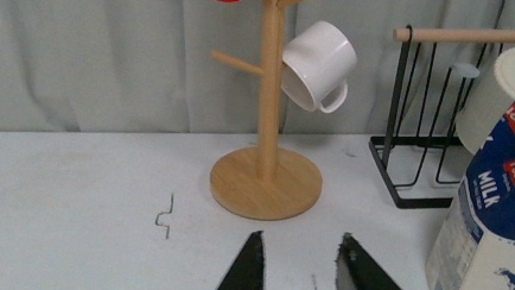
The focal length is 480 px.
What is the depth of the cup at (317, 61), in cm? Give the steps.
Real size ≈ 9.0 cm
Endpoints: (305, 108), (328, 24)
Size in the image = √((328 - 305)² + (108 - 24)²) = 87 px
Depth = focal length · real size / size in the image = 480 · 9.0 / 87 = 49.7 cm
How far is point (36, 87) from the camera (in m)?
0.581
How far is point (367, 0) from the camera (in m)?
0.516
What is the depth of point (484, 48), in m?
0.515
